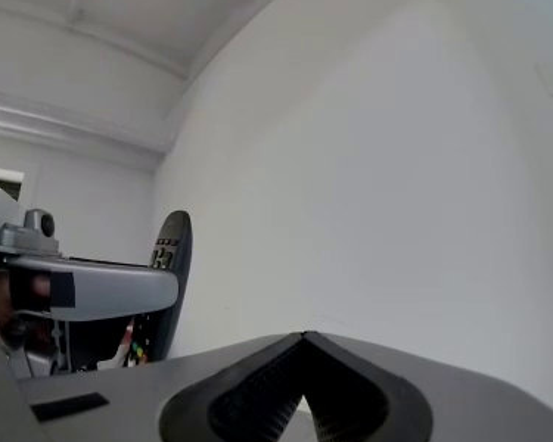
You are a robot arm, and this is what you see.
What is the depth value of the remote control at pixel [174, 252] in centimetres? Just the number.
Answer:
15.6
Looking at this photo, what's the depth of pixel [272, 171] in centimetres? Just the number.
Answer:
69.4
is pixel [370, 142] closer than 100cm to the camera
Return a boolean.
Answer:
true
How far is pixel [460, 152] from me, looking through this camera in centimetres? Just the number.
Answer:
32.7
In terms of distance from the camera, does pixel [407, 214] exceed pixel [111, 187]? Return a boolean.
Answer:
false
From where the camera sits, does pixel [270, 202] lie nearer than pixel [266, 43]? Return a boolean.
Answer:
true
